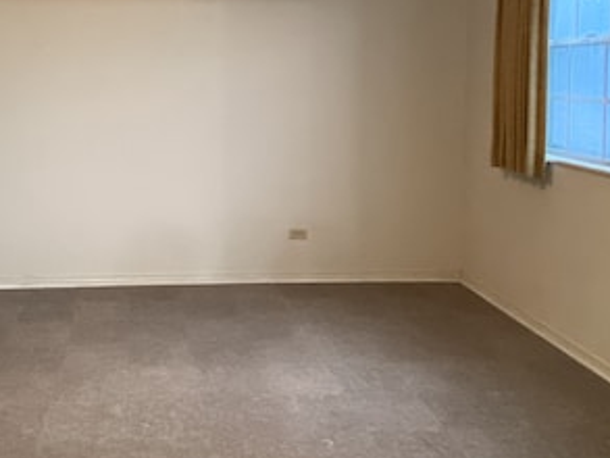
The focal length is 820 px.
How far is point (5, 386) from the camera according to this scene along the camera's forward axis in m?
3.57

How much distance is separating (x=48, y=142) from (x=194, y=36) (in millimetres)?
1168

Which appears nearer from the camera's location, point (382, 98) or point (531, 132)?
point (531, 132)

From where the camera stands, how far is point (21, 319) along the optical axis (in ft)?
14.8

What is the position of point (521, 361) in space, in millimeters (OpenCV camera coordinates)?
(1033, 628, 4175)

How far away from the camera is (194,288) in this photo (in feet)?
17.4

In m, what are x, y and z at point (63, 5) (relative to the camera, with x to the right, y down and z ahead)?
(-1.54, -1.43, 4.99)

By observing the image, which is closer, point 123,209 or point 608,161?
point 608,161

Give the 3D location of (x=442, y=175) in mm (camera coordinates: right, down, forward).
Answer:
(910, -367, 5622)

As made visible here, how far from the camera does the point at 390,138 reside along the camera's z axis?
5.53 m

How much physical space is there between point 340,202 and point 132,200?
1386mm

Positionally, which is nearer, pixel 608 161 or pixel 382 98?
pixel 608 161

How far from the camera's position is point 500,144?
476 centimetres

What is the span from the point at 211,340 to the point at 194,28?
2.09 meters

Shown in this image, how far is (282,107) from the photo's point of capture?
5.37m

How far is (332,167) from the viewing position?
216 inches

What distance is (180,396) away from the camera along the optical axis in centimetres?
355

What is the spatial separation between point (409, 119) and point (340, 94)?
50cm

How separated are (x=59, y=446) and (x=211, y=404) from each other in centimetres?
68

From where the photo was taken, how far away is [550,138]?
4.64 meters

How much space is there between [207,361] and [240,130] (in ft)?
6.11
